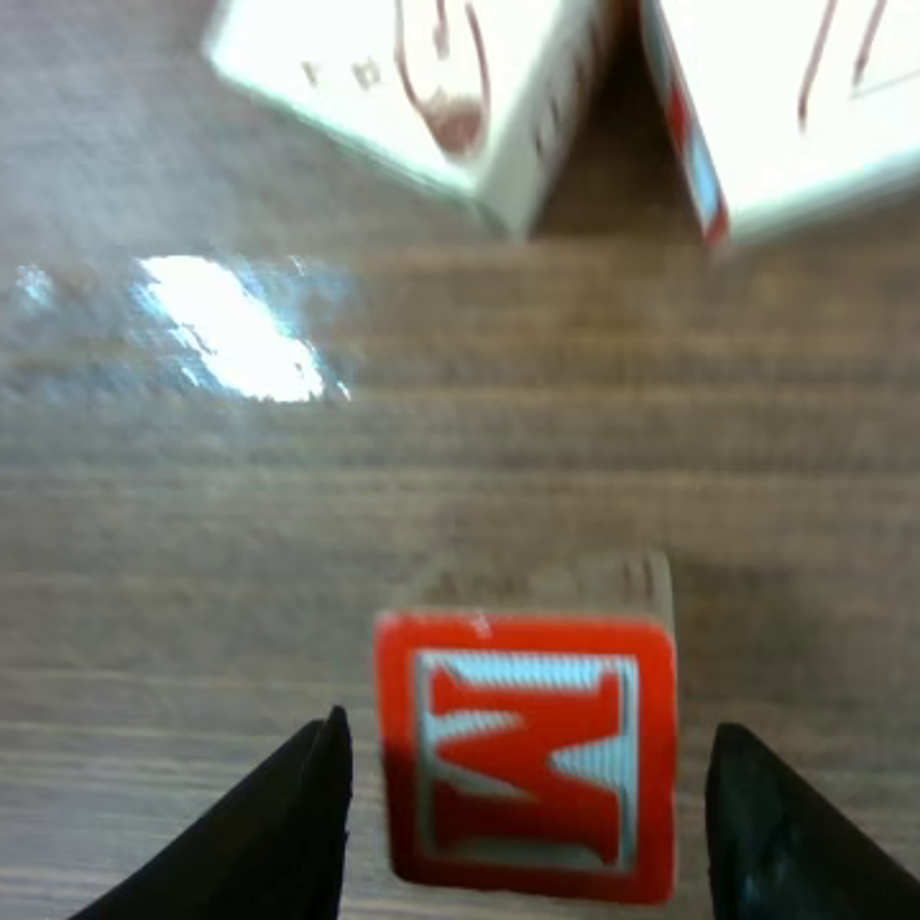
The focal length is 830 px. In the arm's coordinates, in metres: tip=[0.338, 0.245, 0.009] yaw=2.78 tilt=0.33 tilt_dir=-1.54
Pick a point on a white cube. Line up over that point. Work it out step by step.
White cube: at (839, 100)
Going straight down, the gripper lands at: (527, 761)
Offset right in the image ≈ 0.028 m
Offset up in the image ≈ 0.067 m
Image right, in the arm's axes = (cos(yaw), sin(yaw)) = (cos(2.78), sin(2.78)) = (-0.935, 0.354)
Image up, in the arm's axes = (-sin(yaw), cos(yaw)) = (-0.354, -0.935)
Move = offset right × image right + offset up × image up = 0.028 × (-0.935, 0.354) + 0.067 × (-0.354, -0.935) = (-0.050, -0.053) m
New position = tip + move = (0.338, 0.245) + (-0.050, -0.053) = (0.288, 0.192) m
Length of the move = √((-0.050)² + (-0.053)²) = 0.073 m
Lined up to begin with (within 0.02 m)? 0.073 ≥ 0.02, so no
